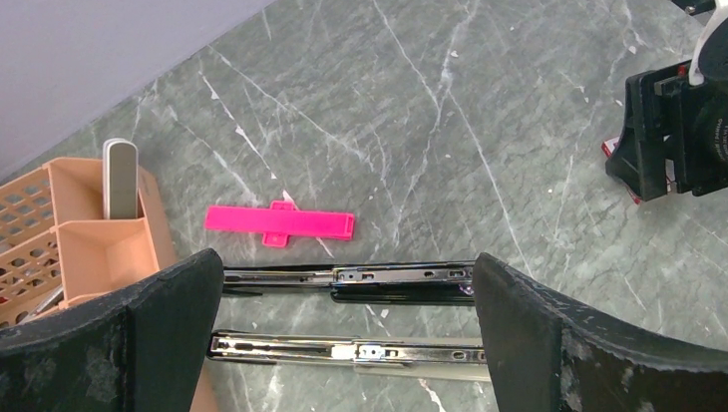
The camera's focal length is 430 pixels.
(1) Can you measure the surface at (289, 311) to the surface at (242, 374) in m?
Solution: 0.071 m
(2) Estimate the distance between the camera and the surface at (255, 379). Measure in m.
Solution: 0.399 m
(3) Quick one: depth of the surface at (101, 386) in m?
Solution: 0.080 m
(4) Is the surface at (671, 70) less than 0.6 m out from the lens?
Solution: Yes
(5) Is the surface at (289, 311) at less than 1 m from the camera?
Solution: Yes
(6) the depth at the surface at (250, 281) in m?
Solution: 0.410 m
